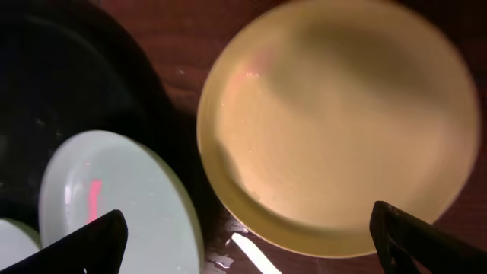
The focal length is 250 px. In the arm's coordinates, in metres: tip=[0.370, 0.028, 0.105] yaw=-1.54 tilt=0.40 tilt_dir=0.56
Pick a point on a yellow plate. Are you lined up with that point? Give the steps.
Yellow plate: at (342, 129)
Going straight down, the gripper lands at: (269, 167)
Gap right in the picture ≈ 0.055 m
Gap up in the picture ≈ 0.032 m
Picture right, in the arm's axes = (cos(yaw), sin(yaw)) = (cos(-1.54), sin(-1.54)) = (0.031, -1.000)
Picture up, in the arm's axes = (-sin(yaw), cos(yaw)) = (1.000, 0.031)
Move = gap right × picture right + gap up × picture up = 0.055 × (0.031, -1.000) + 0.032 × (1.000, 0.031) = (0.034, -0.054) m
Target = tip + move = (0.370, 0.028) + (0.034, -0.054) = (0.404, -0.026) m
Distance to move = √(0.034² + (-0.054)²) = 0.064 m
Lined up (within 0.02 m)? 0.064 ≥ 0.02, so no
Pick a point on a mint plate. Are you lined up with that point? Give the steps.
Mint plate: at (114, 198)
Going straight down, the gripper lands at: (269, 167)
Gap right in the picture ≈ -0.142 m
Gap up in the picture ≈ -0.035 m
Picture right, in the arm's axes = (cos(yaw), sin(yaw)) = (cos(-1.54), sin(-1.54)) = (0.031, -1.000)
Picture up, in the arm's axes = (-sin(yaw), cos(yaw)) = (1.000, 0.031)
Move = gap right × picture right + gap up × picture up = -0.142 × (0.031, -1.000) + (-0.035) × (1.000, 0.031) = (-0.039, 0.141) m
Target = tip + move = (0.370, 0.028) + (-0.039, 0.141) = (0.331, 0.169) m
Distance to move = √((-0.039)² + 0.141²) = 0.146 m
Lined up (within 0.02 m)? 0.146 ≥ 0.02, so no
